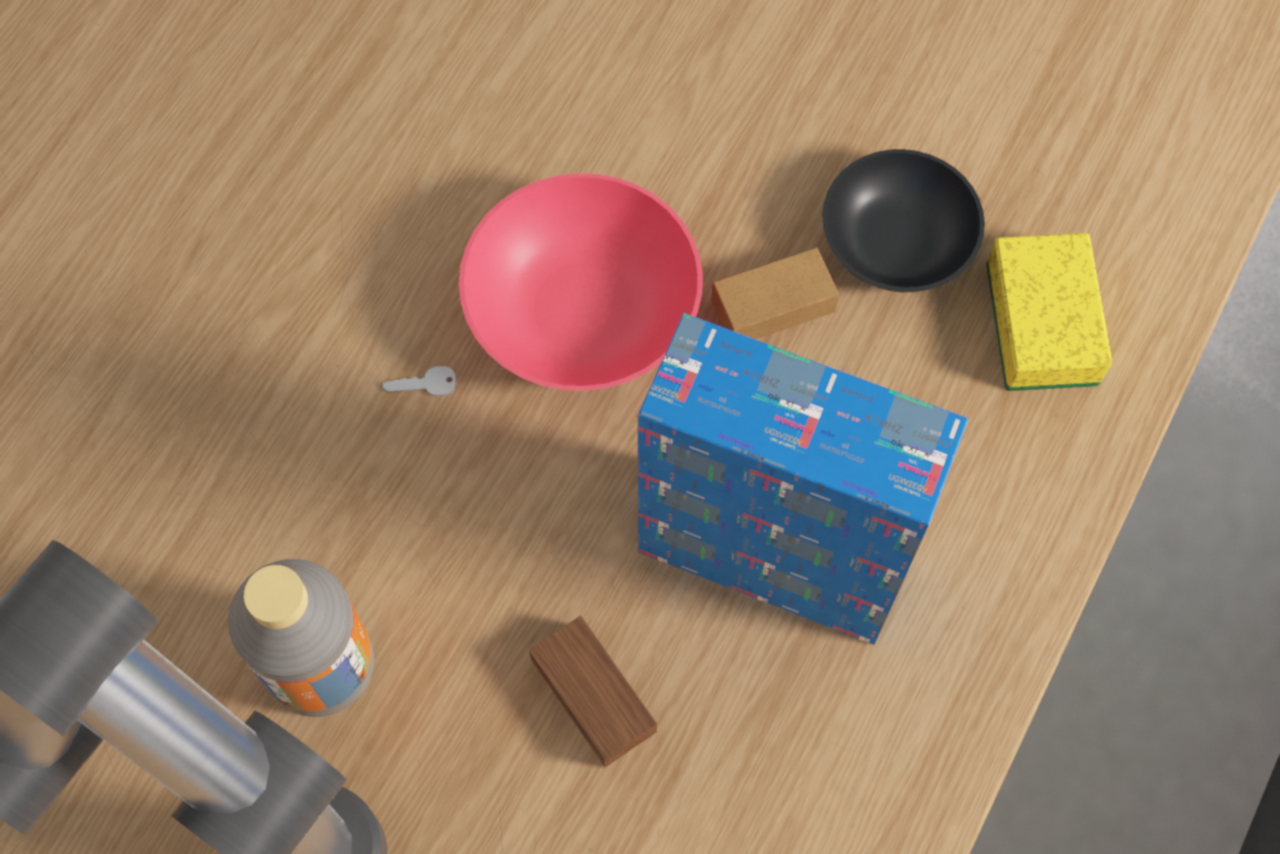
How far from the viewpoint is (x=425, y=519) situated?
41.81 inches

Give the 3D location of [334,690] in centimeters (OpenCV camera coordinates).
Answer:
(-16.9, 14.6, 98.0)

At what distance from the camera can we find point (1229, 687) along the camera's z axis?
1.737 metres

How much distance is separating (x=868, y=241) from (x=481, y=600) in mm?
336

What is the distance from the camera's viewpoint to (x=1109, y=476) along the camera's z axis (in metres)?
1.072

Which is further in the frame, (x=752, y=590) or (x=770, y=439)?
(x=752, y=590)

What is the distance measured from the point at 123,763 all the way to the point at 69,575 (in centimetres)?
32.4

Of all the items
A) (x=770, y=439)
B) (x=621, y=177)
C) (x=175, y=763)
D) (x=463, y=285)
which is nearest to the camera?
(x=175, y=763)

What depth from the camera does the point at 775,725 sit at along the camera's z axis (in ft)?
3.328

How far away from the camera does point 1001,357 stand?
1.098m

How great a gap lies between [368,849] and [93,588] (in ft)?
0.975

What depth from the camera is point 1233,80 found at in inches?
46.43

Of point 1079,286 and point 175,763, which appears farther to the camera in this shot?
point 1079,286

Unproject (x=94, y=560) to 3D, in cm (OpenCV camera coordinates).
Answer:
(-32.4, 7.9, 105.2)

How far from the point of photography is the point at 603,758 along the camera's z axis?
98.5 cm

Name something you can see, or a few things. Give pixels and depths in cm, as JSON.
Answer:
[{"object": "bottle", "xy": [301, 637], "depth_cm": 91.9}, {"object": "block", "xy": [593, 691], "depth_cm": 99.9}]

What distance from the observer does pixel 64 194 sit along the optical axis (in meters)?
1.147

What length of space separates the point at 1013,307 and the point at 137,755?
586 millimetres
